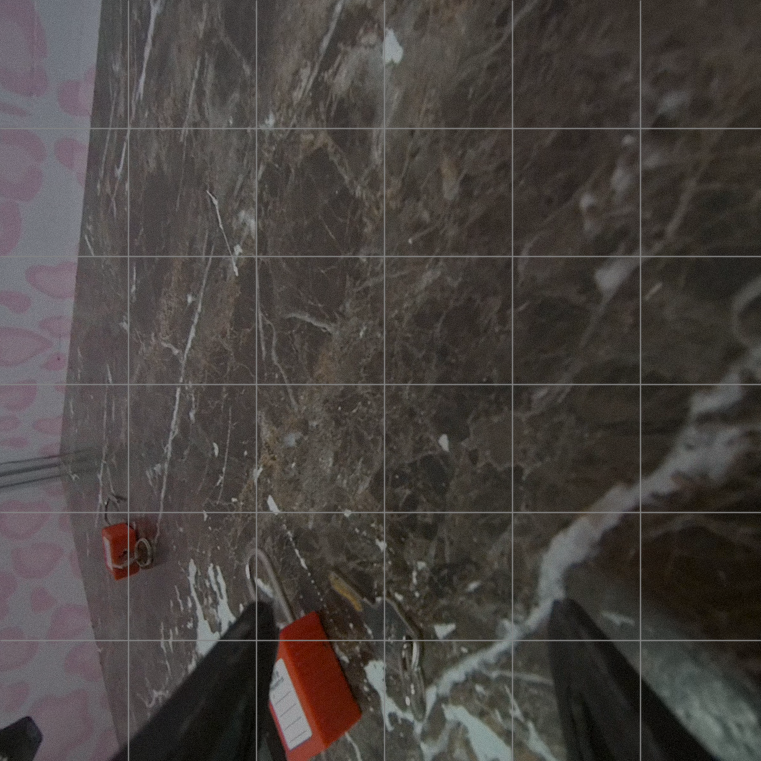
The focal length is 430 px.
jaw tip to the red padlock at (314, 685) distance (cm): 11.2
